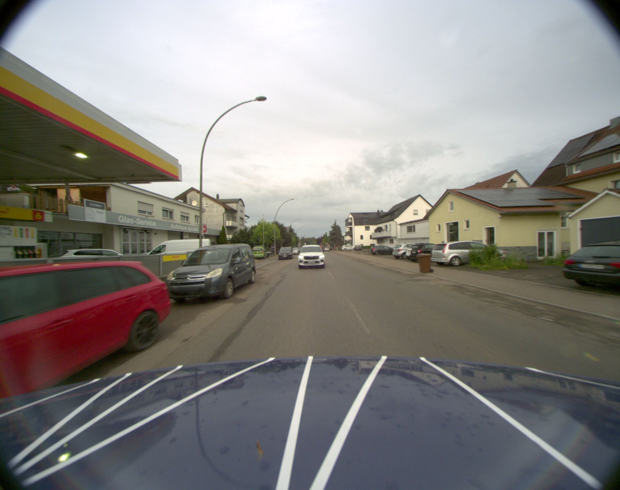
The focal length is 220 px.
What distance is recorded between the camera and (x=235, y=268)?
293 inches

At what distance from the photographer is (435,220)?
76.8ft

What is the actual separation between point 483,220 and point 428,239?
8.05 m

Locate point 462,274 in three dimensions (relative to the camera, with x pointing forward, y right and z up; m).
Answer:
(10.76, 7.49, -1.32)

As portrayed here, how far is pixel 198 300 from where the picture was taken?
5822 millimetres

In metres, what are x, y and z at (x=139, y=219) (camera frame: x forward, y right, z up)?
(19.34, -15.28, 2.48)

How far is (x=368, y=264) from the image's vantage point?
1789cm

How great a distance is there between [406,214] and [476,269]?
129ft

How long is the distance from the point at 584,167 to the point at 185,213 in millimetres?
41629

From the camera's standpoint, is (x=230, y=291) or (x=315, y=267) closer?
(x=230, y=291)

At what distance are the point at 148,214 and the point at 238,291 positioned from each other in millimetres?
20275

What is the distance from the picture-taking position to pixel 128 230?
19246mm

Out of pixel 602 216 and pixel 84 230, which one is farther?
pixel 84 230

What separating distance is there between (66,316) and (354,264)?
1683 cm

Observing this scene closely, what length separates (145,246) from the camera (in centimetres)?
2125

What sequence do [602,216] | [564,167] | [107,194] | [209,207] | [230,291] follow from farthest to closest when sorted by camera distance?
1. [209,207]
2. [564,167]
3. [107,194]
4. [602,216]
5. [230,291]

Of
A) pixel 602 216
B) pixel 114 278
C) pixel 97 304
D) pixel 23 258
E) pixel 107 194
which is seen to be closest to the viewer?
pixel 97 304

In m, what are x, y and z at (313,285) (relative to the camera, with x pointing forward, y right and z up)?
(9.34, 0.09, -1.61)

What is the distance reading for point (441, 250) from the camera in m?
13.8

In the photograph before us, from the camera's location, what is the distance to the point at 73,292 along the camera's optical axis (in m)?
2.64

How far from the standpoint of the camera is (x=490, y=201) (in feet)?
54.1

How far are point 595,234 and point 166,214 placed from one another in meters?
35.6

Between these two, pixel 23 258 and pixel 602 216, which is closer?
pixel 23 258
